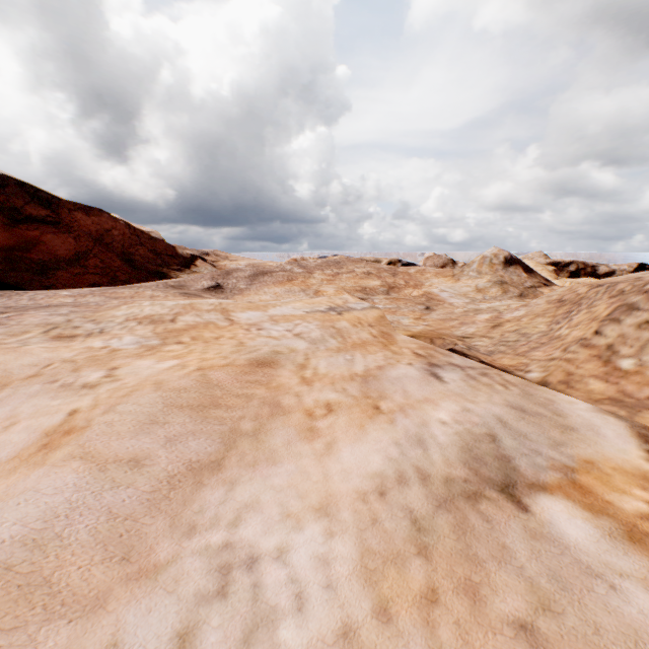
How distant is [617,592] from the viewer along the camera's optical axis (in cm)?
168

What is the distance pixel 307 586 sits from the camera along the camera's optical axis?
5.67 feet

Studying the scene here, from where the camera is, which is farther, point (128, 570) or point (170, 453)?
point (170, 453)

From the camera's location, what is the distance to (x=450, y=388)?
3.94 meters

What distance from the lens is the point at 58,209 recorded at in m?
22.8

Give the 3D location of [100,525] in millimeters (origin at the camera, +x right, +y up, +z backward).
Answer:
(-1412, -1271, -2049)

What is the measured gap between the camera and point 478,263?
22109 millimetres

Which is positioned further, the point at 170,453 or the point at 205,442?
the point at 205,442

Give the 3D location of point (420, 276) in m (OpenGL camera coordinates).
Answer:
(7.01, 3.52, -23.73)

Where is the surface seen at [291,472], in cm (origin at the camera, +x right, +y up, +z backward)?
(-26, -115, -254)

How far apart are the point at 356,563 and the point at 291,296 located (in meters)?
14.1

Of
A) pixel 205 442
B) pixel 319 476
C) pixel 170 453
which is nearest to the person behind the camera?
pixel 319 476

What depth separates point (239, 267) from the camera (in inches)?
760

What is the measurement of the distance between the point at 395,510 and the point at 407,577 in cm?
43

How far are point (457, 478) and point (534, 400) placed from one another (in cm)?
202

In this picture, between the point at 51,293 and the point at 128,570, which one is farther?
the point at 51,293

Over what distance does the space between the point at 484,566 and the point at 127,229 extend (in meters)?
31.6

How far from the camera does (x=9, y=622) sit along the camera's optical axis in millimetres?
1552

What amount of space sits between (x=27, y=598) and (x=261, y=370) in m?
2.83

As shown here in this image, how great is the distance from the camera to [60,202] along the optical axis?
23.0m

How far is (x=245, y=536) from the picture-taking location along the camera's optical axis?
2012 mm

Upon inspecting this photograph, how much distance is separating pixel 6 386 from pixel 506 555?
199 inches

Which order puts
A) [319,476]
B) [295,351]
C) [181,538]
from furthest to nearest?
[295,351], [319,476], [181,538]
